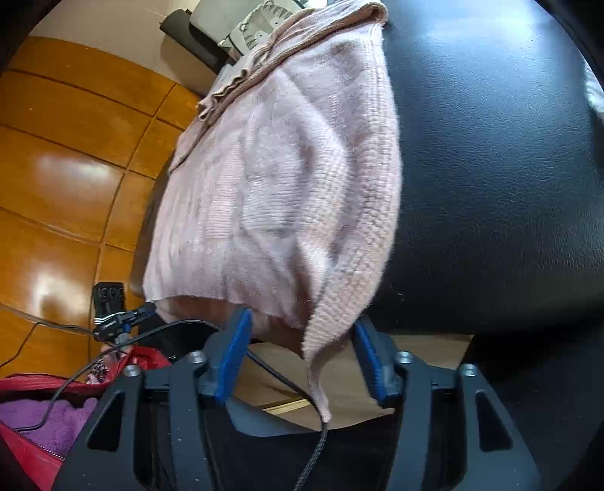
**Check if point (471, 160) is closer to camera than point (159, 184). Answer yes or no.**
yes

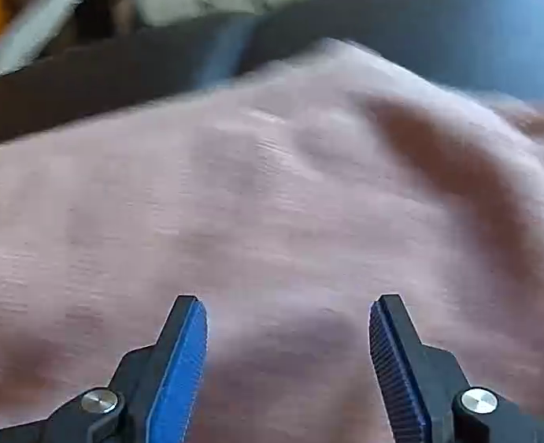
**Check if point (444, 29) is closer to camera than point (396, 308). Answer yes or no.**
no

